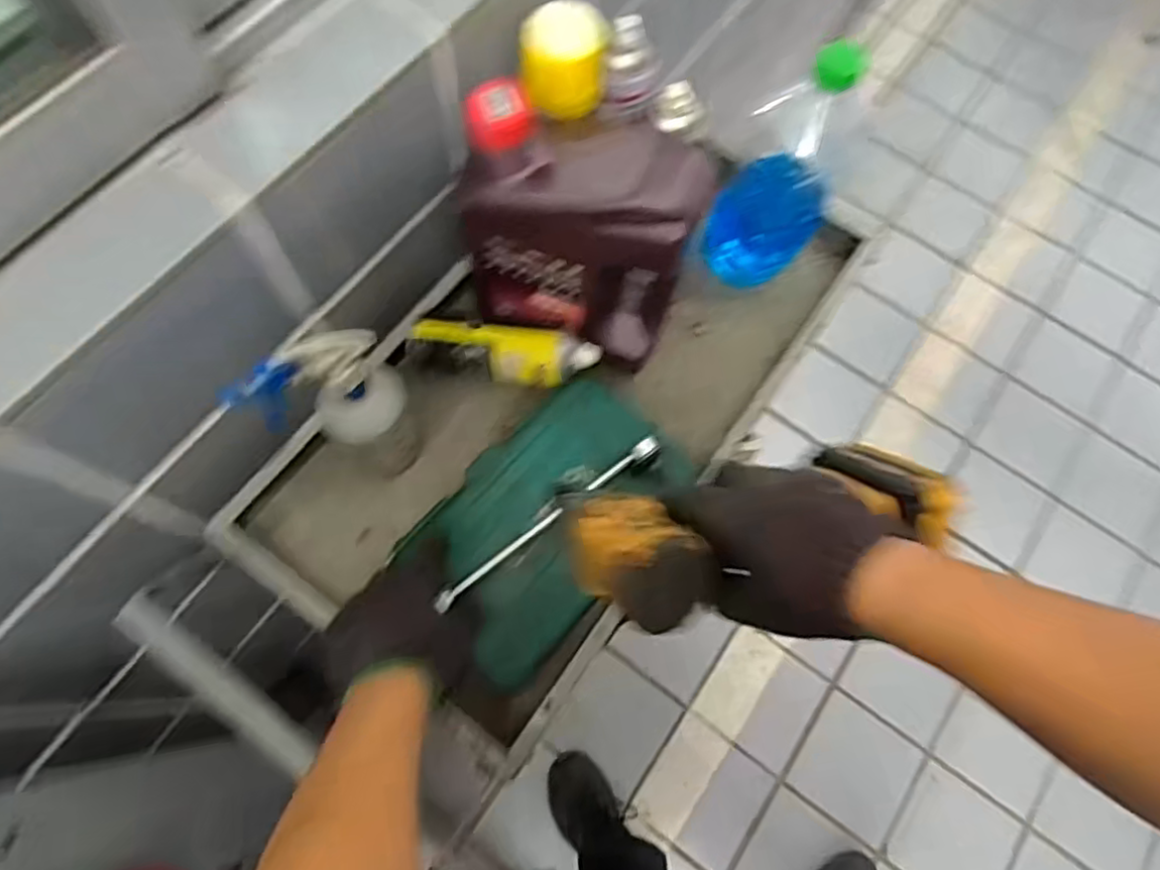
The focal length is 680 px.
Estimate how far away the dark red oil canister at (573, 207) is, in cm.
62.3
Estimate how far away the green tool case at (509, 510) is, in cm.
65.8
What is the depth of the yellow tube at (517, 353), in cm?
67.4
